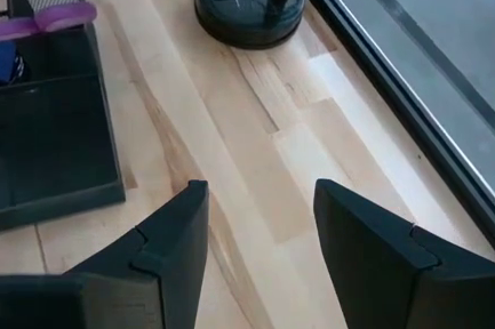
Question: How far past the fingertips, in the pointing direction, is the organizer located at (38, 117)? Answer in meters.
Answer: approximately 0.224 meters

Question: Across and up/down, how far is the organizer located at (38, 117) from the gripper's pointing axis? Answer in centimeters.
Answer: left by 18.7 centimeters, down by 4.4 centimeters

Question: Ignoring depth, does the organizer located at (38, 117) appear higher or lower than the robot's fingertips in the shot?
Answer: higher

